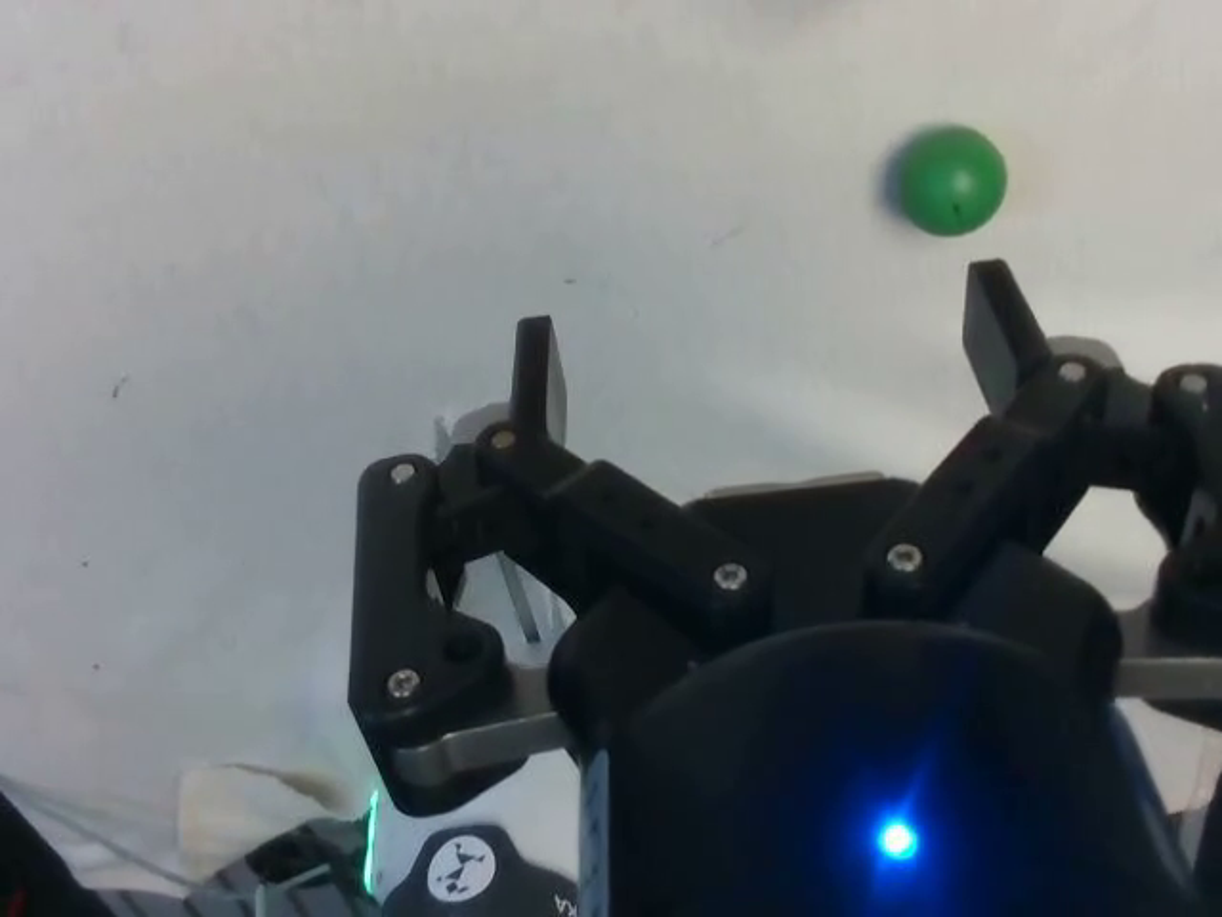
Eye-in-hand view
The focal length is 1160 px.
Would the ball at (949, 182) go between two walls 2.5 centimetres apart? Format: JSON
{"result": false}

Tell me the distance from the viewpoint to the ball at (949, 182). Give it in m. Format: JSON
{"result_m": 0.464}

